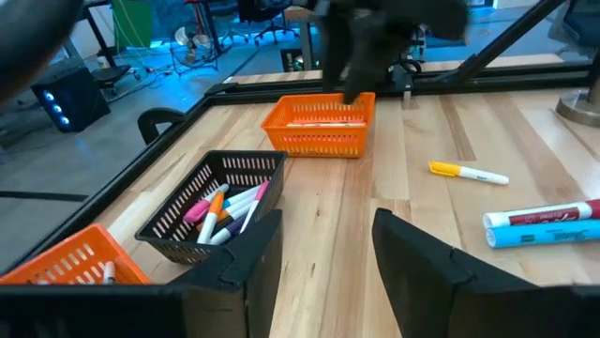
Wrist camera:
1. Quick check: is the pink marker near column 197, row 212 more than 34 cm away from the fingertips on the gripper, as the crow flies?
No
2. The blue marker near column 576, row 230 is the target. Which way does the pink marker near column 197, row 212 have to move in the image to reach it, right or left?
Right
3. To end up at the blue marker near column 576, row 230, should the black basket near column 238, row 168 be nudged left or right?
Right
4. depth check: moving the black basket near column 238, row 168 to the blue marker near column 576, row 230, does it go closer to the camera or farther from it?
Closer
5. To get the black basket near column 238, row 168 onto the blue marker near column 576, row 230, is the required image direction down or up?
Down
